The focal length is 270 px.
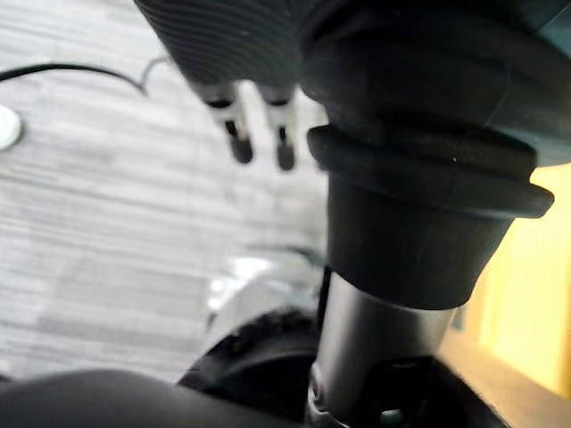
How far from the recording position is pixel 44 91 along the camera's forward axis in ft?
1.943

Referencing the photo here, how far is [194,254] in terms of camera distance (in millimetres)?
597

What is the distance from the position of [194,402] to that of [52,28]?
2.918ft

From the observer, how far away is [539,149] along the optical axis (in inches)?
2.50

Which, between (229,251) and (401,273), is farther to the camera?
(229,251)

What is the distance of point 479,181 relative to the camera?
6.2cm

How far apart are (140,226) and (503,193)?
648 millimetres

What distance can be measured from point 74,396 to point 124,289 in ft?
1.959

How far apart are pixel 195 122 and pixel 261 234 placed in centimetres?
29.5

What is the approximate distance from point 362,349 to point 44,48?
0.884 m

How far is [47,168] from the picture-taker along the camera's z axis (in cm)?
57.9

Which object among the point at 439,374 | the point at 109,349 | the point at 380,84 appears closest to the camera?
the point at 380,84

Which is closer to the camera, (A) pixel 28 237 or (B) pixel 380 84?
(B) pixel 380 84

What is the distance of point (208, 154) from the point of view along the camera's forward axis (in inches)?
24.35

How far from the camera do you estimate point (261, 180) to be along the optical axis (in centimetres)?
62.6

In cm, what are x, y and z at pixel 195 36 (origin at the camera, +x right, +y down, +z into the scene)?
(-2.9, -5.5, 8.1)

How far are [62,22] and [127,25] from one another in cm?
14.2

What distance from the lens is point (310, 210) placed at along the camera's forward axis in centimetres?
63.2

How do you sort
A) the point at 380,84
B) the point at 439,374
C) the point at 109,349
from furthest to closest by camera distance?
the point at 109,349, the point at 439,374, the point at 380,84

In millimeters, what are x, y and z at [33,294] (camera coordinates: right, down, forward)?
(-531, 147, 555)

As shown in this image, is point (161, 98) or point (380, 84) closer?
point (380, 84)

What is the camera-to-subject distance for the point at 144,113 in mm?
611

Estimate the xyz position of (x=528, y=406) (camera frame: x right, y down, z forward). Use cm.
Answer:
(8.7, 6.9, 10.1)
